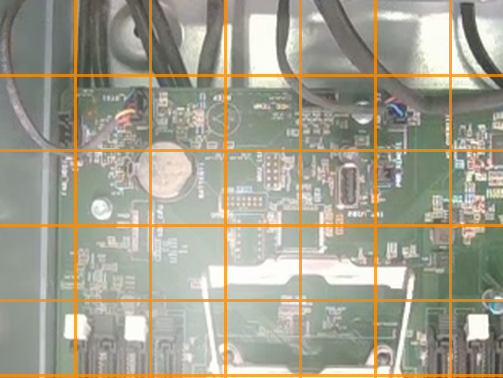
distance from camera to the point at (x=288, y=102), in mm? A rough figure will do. about 233 mm
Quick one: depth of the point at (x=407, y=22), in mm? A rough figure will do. about 243 mm
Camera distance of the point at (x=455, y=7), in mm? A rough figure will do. about 241 mm
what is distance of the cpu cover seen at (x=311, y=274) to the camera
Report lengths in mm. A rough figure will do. about 222 mm
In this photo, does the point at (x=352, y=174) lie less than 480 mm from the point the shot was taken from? yes
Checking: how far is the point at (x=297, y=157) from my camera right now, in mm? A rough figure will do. about 232 mm
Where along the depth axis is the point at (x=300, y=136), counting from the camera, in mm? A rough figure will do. about 233 mm
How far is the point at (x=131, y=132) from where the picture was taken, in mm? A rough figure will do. about 238 mm
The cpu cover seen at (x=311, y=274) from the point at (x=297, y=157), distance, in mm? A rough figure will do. about 43 mm
